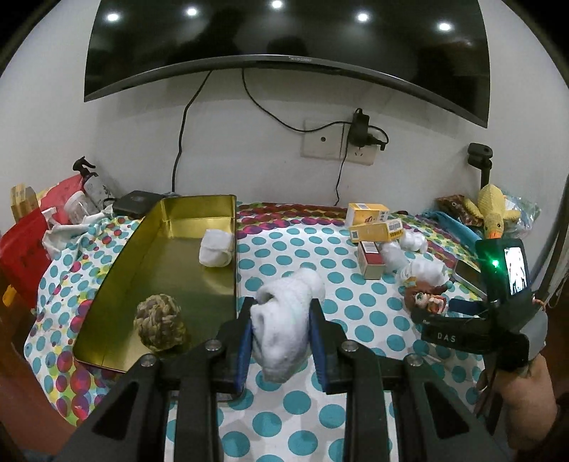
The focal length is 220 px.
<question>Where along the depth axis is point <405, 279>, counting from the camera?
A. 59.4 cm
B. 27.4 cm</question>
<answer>B. 27.4 cm</answer>
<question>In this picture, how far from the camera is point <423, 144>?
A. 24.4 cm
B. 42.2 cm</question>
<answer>B. 42.2 cm</answer>
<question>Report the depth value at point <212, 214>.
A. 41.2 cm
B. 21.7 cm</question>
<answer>A. 41.2 cm</answer>
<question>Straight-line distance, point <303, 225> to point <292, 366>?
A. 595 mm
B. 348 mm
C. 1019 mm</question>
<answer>B. 348 mm</answer>
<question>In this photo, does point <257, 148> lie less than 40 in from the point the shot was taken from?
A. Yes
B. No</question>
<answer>A. Yes</answer>
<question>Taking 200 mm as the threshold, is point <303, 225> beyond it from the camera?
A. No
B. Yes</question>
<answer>B. Yes</answer>
